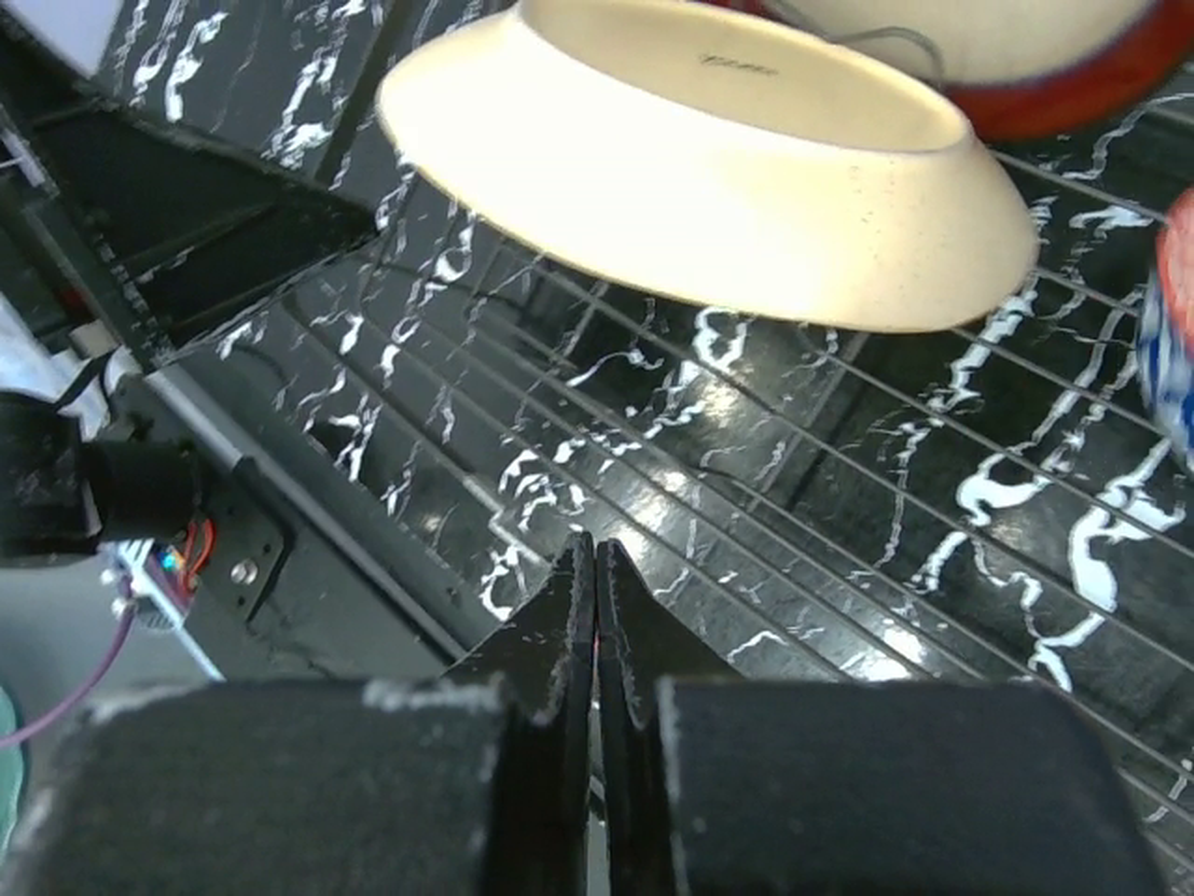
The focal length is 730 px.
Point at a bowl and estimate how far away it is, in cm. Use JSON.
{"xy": [698, 154], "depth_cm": 15.6}
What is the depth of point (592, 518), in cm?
35.0
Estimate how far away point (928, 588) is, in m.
0.28
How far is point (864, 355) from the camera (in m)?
0.30
